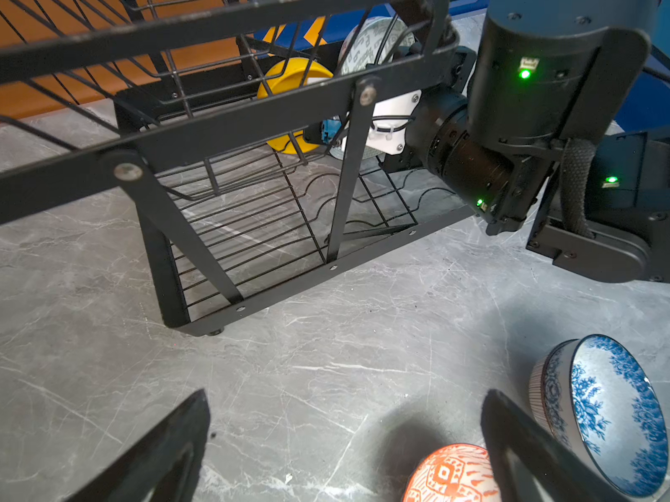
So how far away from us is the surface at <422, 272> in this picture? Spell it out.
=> Three hundred fifty-five millimetres
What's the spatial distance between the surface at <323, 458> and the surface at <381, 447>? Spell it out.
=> Fifty-eight millimetres
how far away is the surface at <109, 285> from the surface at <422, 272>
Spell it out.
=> Three hundred sixty-two millimetres
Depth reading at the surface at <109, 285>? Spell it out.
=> Three hundred twenty-four millimetres
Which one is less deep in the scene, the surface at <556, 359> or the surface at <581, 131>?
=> The surface at <581, 131>
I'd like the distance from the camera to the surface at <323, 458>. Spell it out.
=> Two hundred eighty millimetres
